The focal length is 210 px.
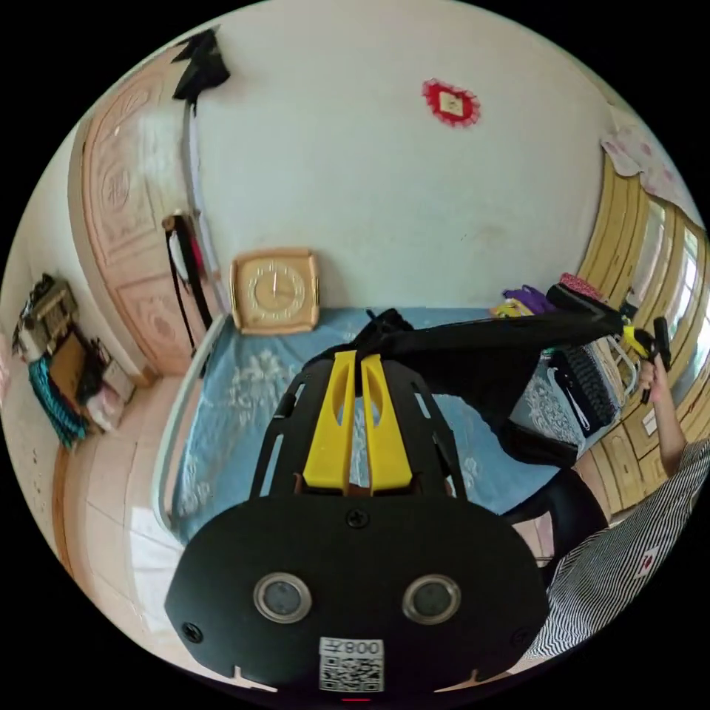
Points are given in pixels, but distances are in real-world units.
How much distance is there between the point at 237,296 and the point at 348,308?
2.181ft

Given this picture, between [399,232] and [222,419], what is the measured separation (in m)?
1.255

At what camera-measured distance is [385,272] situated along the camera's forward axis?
3.818ft

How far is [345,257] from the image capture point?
1064 millimetres

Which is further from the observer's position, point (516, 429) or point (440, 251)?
point (440, 251)

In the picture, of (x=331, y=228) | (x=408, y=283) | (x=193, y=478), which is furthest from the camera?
(x=408, y=283)

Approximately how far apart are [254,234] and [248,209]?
0.456 feet

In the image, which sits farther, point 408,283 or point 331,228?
point 408,283

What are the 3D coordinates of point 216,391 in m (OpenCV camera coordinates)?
(-0.634, 0.142, 0.798)

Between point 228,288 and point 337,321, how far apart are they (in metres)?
0.688

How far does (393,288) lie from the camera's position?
1.244 m

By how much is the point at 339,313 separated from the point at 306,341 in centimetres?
30.0

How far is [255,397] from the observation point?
0.802 meters

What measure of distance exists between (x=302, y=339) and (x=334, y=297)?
1.148ft

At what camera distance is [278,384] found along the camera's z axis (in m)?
0.859

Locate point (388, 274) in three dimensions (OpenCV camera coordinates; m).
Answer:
(0.186, -0.513, 1.174)

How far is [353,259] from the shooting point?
1083 millimetres

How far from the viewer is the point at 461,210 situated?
36.45 inches

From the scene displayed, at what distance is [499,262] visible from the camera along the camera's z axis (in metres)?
1.176

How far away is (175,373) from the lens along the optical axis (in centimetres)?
145.4

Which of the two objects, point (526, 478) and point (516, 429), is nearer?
point (526, 478)

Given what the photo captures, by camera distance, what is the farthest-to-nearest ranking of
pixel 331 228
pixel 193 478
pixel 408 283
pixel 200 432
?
1. pixel 408 283
2. pixel 331 228
3. pixel 200 432
4. pixel 193 478

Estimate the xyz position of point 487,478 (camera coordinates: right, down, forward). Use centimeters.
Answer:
(48.4, 43.9, 60.5)
